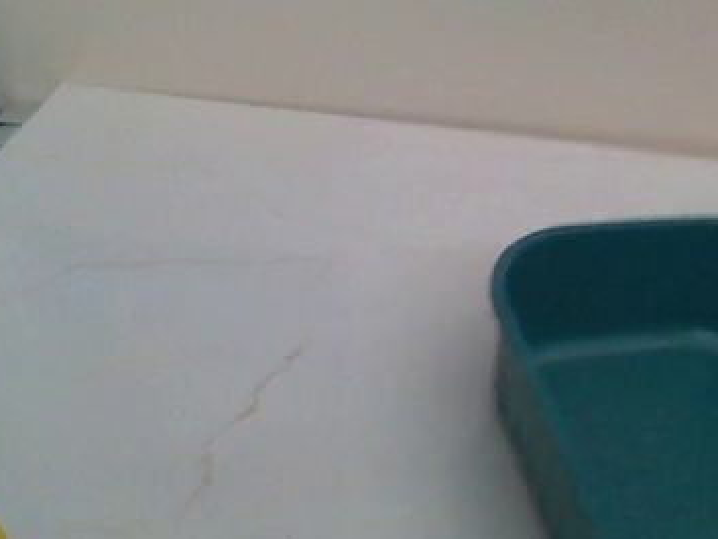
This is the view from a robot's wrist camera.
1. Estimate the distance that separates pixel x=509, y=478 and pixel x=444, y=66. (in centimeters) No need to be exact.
~29 centimeters
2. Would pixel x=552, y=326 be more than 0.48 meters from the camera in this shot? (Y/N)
N
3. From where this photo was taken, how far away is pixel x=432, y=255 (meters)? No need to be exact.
~0.42 meters
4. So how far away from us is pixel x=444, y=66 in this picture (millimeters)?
~512 millimeters
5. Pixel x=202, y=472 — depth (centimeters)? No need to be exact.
~31 centimeters
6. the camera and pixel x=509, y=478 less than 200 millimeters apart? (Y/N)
N
